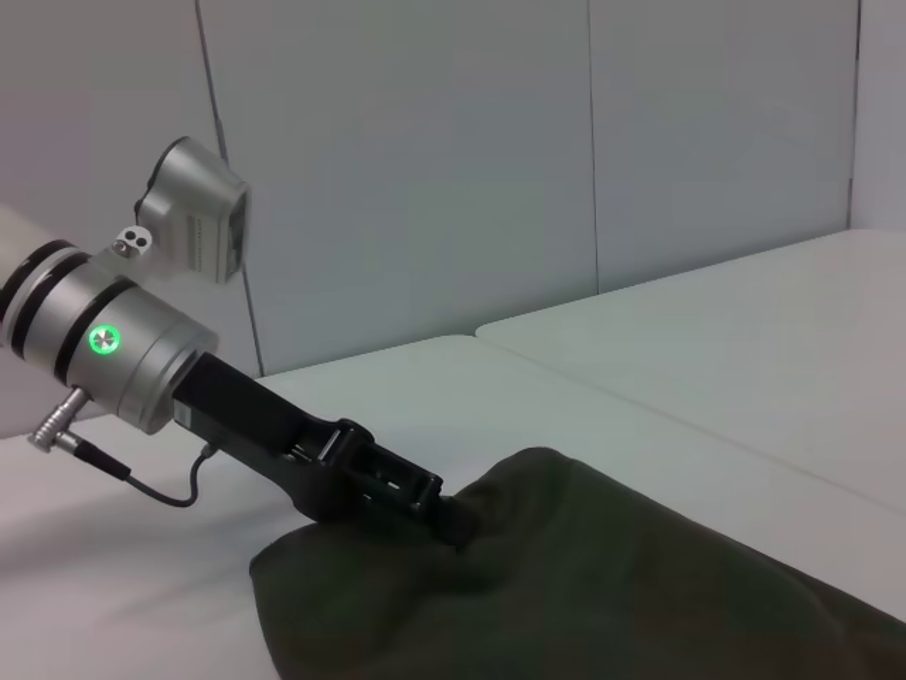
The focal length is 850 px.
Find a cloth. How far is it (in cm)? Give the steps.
Location: (583, 580)
Edges: (252, 564), (780, 564)
Size in pixels = 780 − 252 = 528 px
Real size ≈ 26.7 cm
Depth = focal length × real size / size in pixels = 850 × 26.7 / 528 = 43.0 cm
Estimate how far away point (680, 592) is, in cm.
40.3
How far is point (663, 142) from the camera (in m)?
0.967
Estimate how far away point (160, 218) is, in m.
0.480
